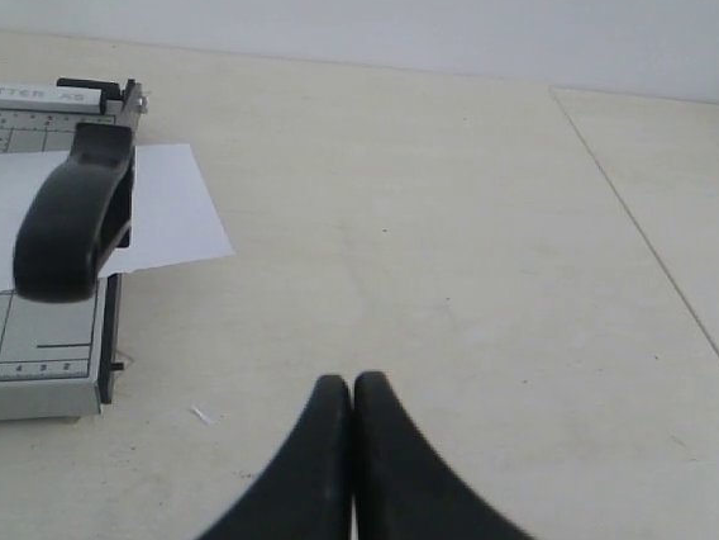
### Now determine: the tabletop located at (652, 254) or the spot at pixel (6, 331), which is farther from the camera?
the tabletop located at (652, 254)

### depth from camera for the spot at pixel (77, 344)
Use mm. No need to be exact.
308 millimetres

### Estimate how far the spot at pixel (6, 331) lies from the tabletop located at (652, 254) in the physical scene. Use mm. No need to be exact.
470 millimetres

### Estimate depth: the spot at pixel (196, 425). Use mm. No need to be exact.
333 millimetres

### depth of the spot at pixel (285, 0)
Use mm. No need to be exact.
555 millimetres

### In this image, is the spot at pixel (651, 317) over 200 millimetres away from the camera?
yes

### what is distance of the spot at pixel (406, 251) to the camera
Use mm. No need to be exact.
459 millimetres

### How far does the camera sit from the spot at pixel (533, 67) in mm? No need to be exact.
654 millimetres

